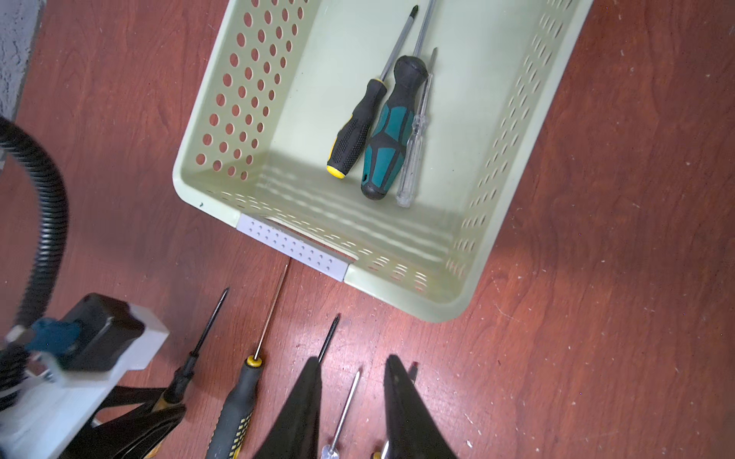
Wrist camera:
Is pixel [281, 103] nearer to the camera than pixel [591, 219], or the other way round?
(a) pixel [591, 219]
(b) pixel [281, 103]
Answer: (a)
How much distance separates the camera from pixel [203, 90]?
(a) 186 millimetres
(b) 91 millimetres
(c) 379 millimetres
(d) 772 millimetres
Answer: (a)
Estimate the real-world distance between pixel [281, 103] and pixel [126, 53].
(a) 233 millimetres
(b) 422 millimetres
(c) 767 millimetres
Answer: (a)
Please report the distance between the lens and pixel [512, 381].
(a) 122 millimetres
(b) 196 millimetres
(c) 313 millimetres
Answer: (b)
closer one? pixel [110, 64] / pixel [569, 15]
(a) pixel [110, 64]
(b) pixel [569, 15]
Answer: (b)
